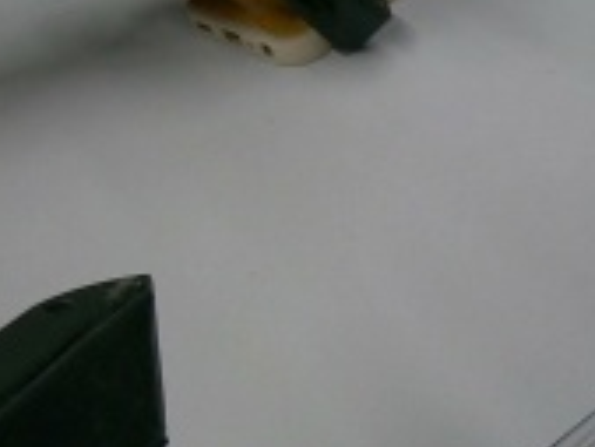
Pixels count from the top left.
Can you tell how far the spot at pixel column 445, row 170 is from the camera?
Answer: ~247 millimetres
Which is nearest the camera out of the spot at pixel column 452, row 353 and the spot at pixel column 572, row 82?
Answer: The spot at pixel column 452, row 353
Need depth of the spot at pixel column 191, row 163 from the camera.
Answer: ~294 millimetres
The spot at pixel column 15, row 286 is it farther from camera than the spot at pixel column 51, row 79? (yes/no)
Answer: No
